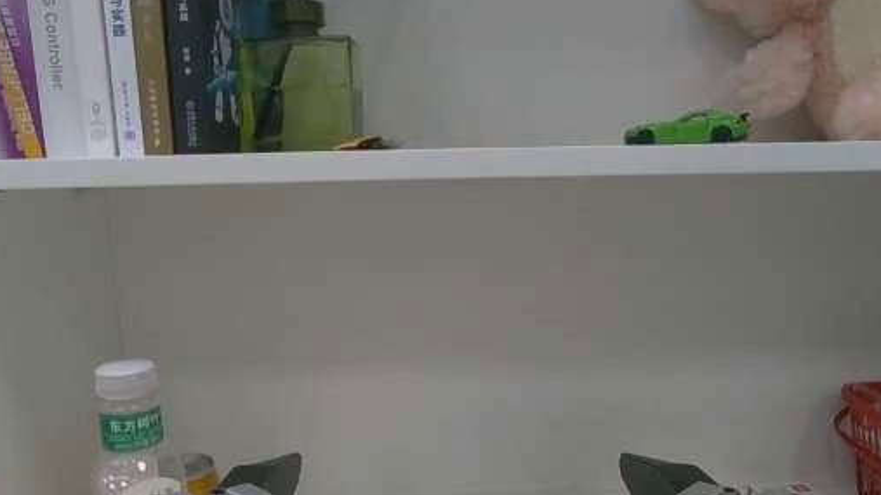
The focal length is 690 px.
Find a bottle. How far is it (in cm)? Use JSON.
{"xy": [298, 75], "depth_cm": 51.5}
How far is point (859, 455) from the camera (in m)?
0.63
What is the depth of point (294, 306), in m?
0.68
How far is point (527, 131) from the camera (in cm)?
64.7
